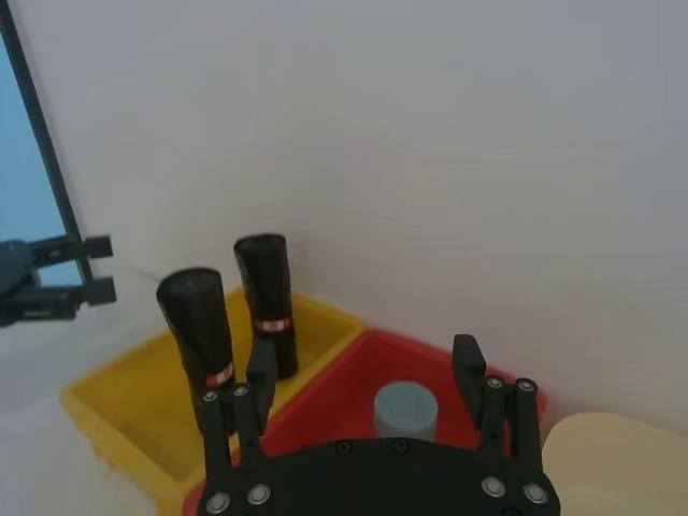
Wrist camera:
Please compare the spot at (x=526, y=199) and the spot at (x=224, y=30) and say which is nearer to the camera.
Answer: the spot at (x=526, y=199)
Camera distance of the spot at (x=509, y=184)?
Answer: roughly 12.0 inches
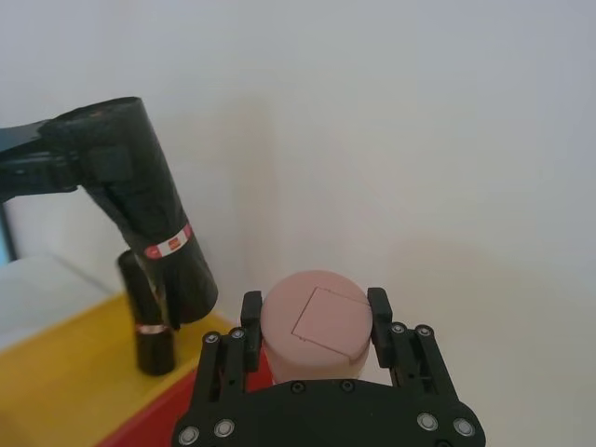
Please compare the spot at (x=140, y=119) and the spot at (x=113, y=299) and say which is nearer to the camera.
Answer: the spot at (x=140, y=119)
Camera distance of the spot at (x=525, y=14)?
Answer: roughly 8.0 inches
